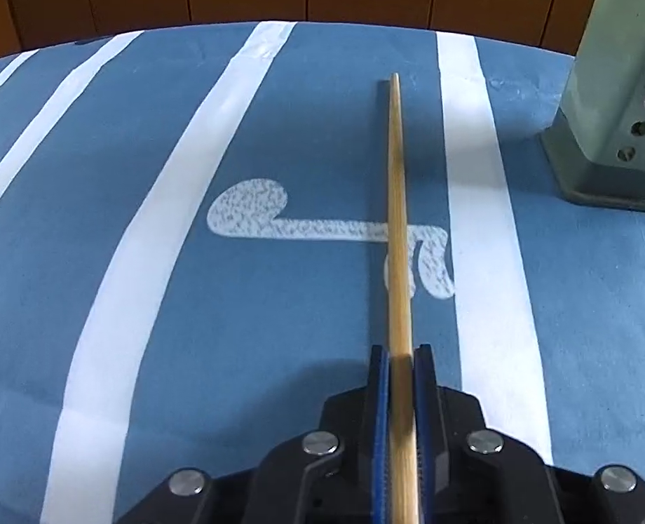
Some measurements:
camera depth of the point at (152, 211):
176 millimeters.
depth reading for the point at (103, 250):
164 millimeters.
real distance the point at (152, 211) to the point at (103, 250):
27 millimeters.
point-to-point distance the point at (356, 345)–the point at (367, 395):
44 millimeters.
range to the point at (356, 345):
136 millimeters.
